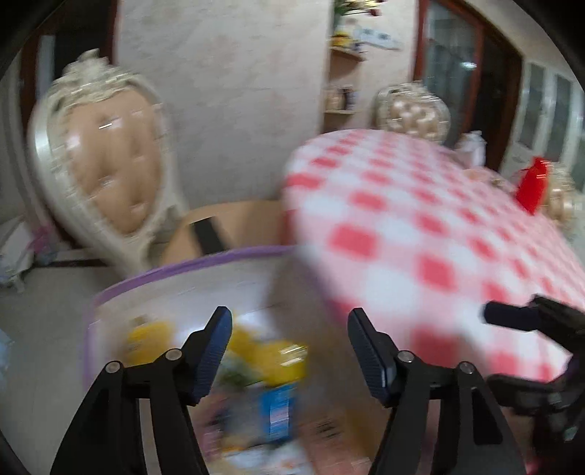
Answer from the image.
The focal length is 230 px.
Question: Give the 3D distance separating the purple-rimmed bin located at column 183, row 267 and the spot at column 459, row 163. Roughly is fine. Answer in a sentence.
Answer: The distance is about 979 mm.

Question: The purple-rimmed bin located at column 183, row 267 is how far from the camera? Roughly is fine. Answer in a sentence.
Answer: I'd say 216 mm.

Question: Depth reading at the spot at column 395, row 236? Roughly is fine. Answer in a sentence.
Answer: It's roughly 266 mm from the lens.

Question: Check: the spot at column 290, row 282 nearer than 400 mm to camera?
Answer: yes

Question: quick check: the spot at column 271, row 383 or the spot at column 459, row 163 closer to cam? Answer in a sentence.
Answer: Pretty sure it's the spot at column 271, row 383.

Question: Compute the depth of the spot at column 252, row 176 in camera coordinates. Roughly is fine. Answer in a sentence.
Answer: I'd say 1109 mm.

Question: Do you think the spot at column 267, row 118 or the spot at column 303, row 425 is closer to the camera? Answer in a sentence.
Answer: The spot at column 303, row 425 is closest.

